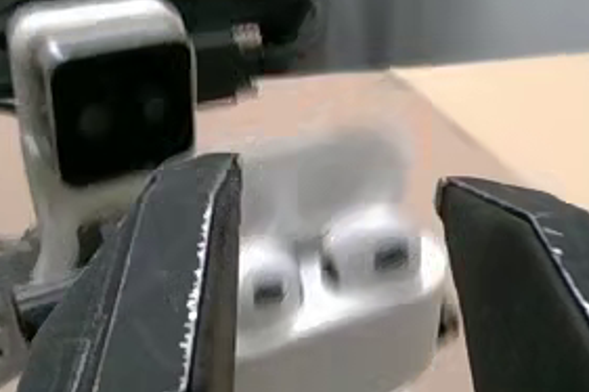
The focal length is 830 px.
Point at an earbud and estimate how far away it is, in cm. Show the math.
Pixel: (369, 246)
Edges: (363, 210), (378, 284)
Apparent size = √((378 - 363)² + (284 - 210)²) = 76 px
Actual size ≈ 1.5 cm
Depth = focal length × actual size / apparent size = 830 × 1.5 / 76 = 16.4 cm
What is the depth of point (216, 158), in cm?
8.9
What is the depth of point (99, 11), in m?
0.209
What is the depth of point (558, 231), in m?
0.076
